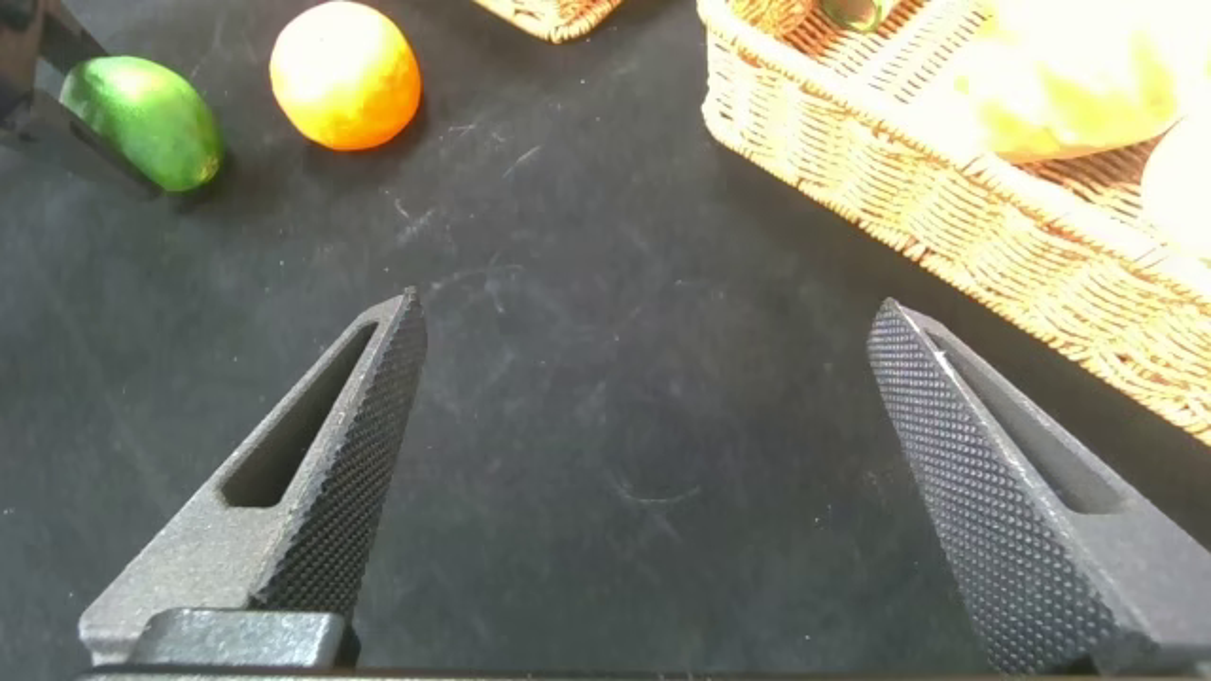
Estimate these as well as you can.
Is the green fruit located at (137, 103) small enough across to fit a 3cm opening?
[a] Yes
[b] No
b
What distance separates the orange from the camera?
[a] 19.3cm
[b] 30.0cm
b
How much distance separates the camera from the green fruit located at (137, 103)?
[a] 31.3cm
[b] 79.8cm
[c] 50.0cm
a
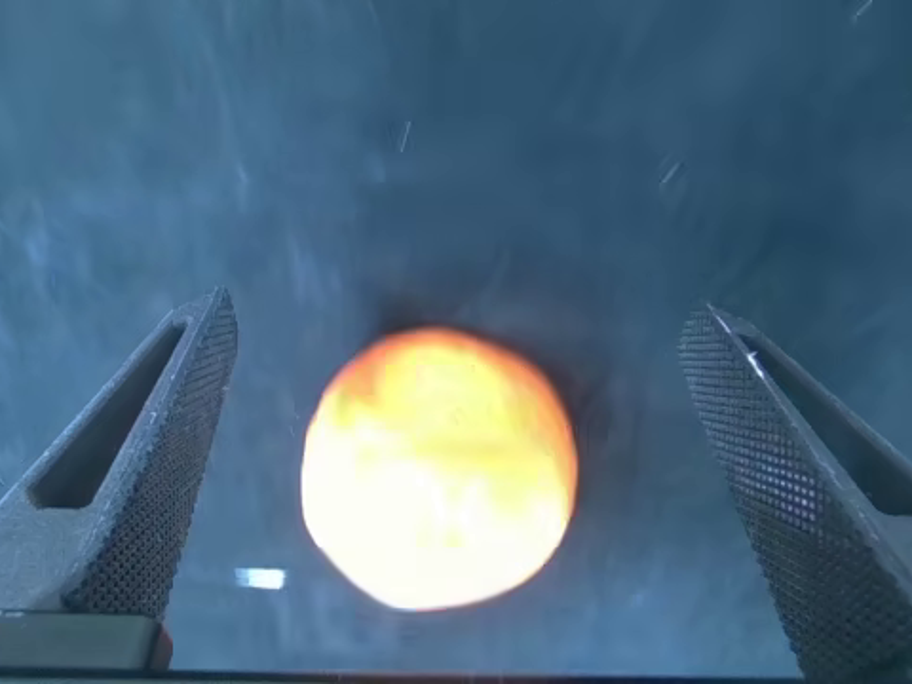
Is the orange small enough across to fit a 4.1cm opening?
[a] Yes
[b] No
b
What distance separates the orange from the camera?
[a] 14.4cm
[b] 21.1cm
a
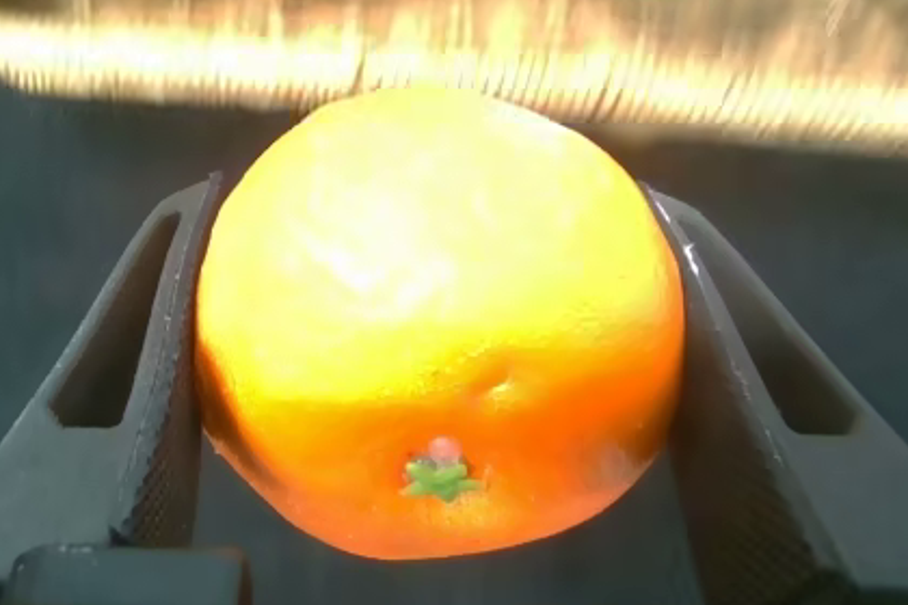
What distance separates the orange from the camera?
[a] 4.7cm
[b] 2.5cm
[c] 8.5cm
c
